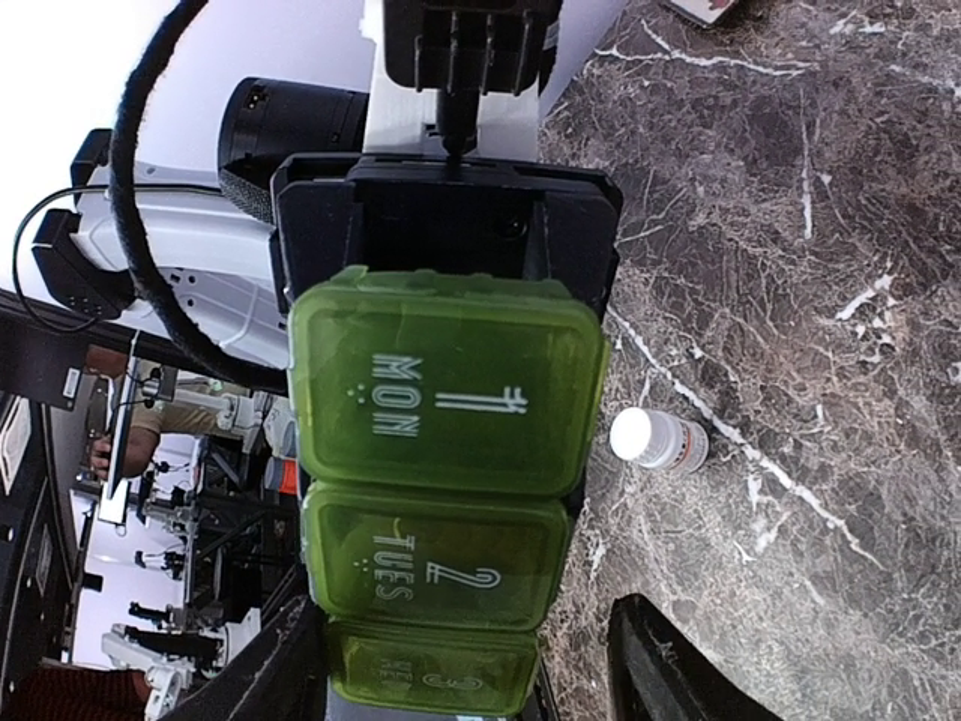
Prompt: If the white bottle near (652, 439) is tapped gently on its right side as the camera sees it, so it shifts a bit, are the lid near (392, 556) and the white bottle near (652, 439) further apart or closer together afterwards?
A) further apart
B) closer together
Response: B) closer together

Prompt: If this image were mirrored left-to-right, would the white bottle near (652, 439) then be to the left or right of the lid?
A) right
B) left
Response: B) left

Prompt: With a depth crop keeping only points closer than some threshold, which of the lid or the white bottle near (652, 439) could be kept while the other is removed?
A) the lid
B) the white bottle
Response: A) the lid

